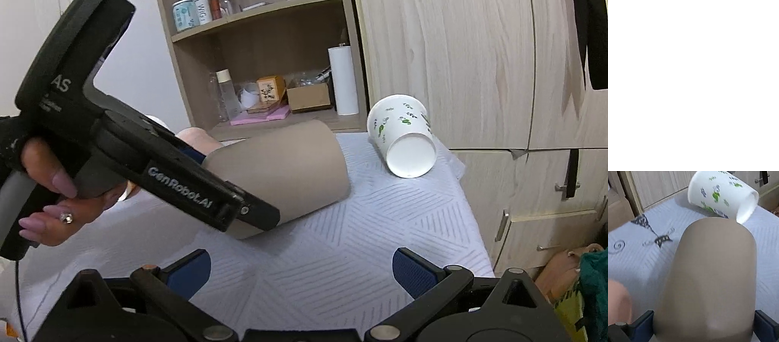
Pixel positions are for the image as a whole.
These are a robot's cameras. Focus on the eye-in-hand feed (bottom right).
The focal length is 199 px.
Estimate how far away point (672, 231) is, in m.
0.273
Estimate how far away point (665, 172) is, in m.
0.505
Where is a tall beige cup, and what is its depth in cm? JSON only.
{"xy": [713, 287], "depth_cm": 12.1}
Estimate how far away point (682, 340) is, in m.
0.112
